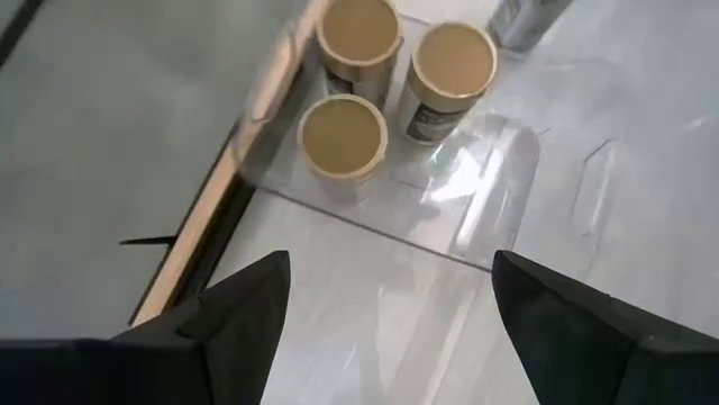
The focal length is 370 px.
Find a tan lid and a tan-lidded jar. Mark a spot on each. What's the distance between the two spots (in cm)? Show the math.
Tan lid: at (343, 127), depth ~ 23.1 cm
Tan-lidded jar: at (357, 27), depth ~ 24.6 cm
Gap in the image plane ~ 7.2 cm
Depth gap = 24.6 - 23.1 = 1.5 cm
Total distance = sqrt(gap in the image plane**2 + depth gap**2) = sqrt(7.2**2 + 1.5**2) = 7.4 cm
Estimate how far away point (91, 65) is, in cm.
127.4
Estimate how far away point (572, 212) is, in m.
0.349
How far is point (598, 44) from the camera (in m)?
0.373
